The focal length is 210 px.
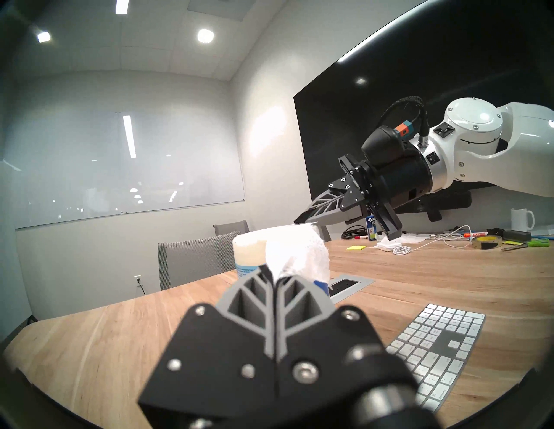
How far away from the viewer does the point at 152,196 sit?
2375 millimetres

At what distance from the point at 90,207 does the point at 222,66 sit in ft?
7.914

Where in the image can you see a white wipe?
[297, 255]

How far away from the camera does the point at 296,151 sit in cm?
195.5

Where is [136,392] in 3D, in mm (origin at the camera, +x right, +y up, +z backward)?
(-210, -270, -248)

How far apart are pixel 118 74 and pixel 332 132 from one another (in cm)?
276.3

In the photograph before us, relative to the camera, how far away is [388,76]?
100.5 cm

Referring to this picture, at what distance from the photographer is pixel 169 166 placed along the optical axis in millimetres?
2503

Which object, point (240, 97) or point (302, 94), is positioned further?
point (240, 97)

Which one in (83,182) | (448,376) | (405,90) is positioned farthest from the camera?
(83,182)

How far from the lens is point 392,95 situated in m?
1.010

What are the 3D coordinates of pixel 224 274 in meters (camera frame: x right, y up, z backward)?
(-0.230, -0.274, -0.928)

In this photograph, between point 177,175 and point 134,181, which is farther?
point 177,175

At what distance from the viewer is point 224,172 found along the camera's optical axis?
287.4cm

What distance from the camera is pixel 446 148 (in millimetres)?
217

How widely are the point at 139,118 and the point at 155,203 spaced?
1071mm

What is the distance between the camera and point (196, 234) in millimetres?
2613

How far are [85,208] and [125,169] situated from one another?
0.617 metres
